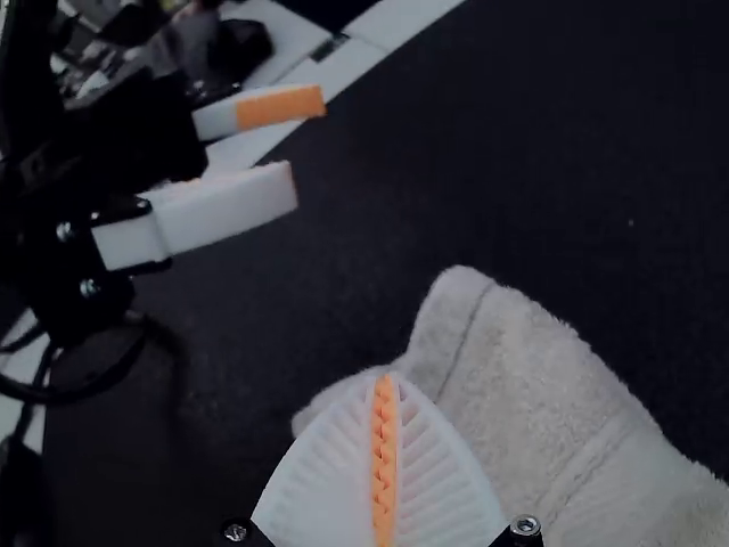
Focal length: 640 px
Work out how far the point at (703, 113) is from the camera's viewpoint. Answer: About 9.8 in from the camera.
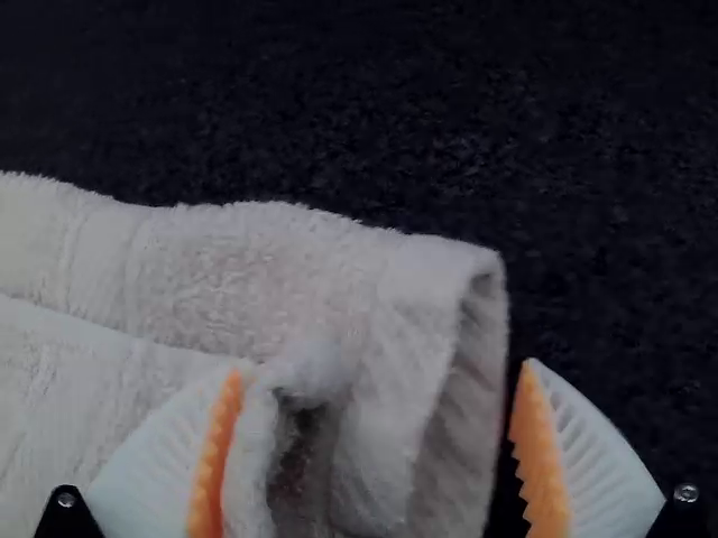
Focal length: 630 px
Work out how far the point at (436, 293) is from the camera's viewpoint. Answer: About 4.1 in from the camera.
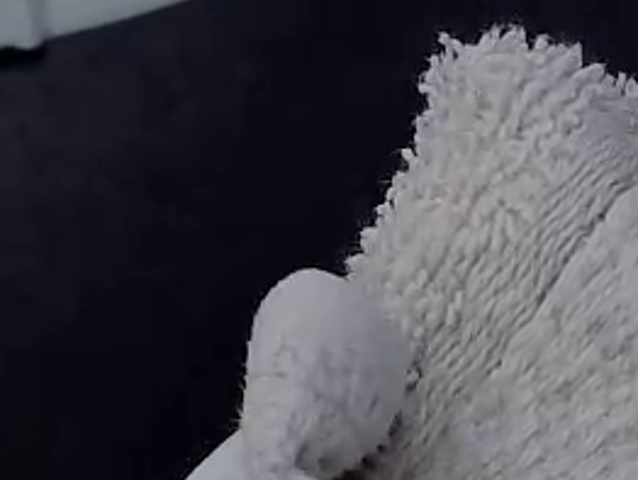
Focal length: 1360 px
Work out how far the point at (59, 352) is from the camera's viewpoint. Answer: About 12.9 in from the camera.
